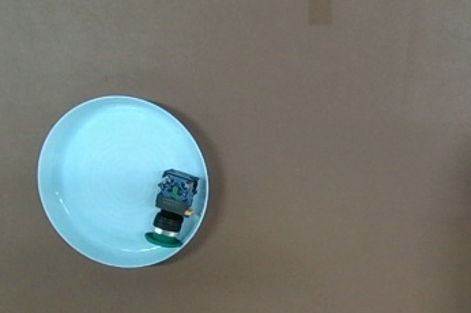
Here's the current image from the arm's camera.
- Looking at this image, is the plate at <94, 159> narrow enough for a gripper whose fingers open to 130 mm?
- No
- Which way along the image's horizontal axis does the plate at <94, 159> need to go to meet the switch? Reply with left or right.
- Right
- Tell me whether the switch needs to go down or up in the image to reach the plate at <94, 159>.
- Up
